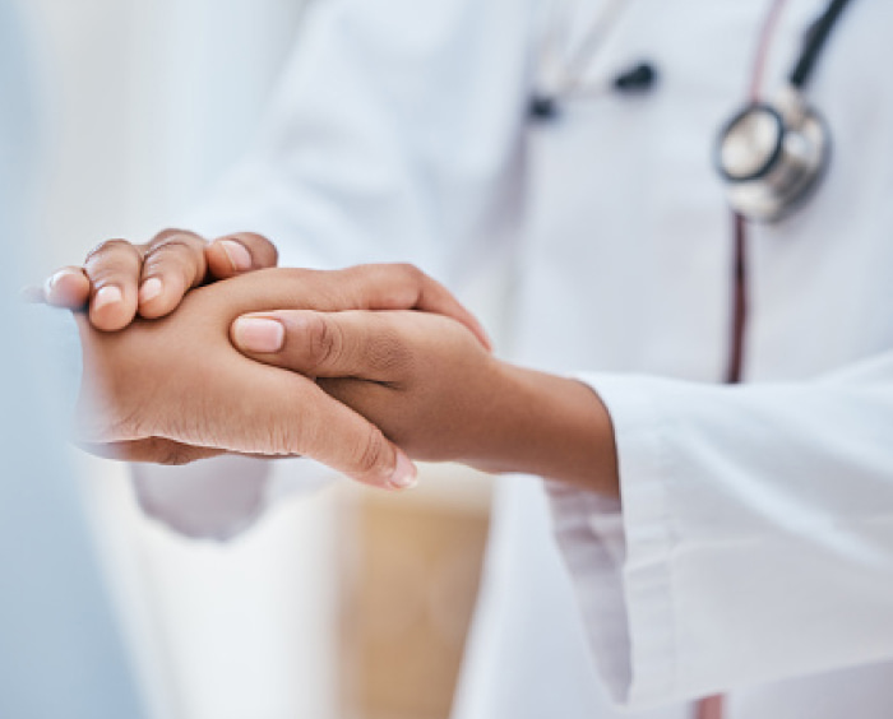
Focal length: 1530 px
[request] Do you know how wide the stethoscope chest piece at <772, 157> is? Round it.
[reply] 4 cm
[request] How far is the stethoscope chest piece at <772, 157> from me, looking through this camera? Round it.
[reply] 59 cm
